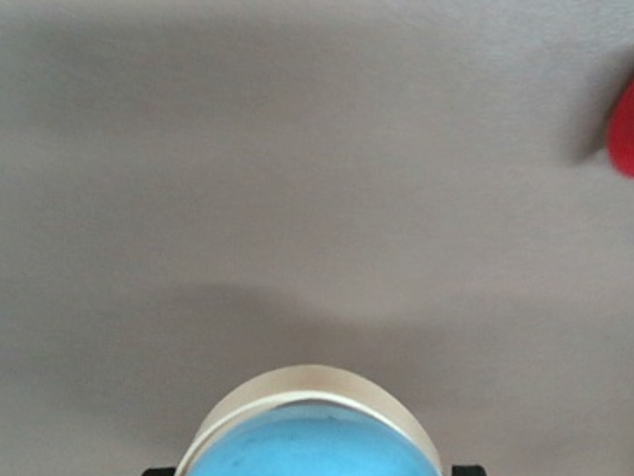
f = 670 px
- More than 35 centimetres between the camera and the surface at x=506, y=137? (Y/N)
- N
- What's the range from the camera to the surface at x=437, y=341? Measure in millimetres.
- 215 millimetres
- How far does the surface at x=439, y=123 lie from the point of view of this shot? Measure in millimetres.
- 194 millimetres
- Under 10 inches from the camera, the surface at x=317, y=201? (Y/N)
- Y
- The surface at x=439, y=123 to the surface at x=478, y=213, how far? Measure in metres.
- 0.030 metres
